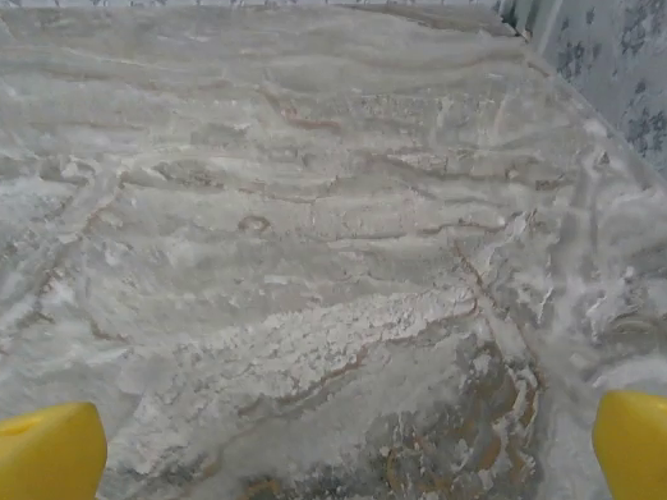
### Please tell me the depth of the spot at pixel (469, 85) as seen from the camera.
0.348 meters or so.

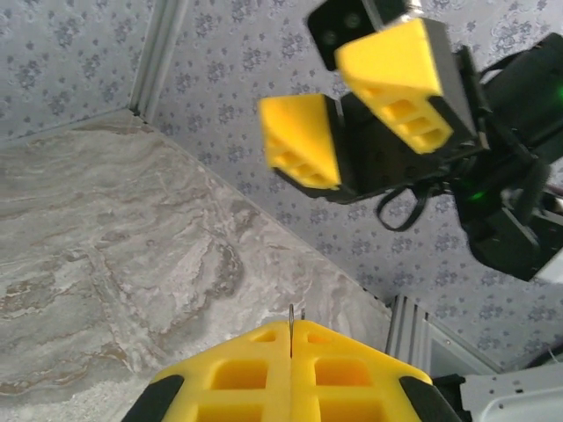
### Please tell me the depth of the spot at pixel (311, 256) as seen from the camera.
0.713 meters or so.

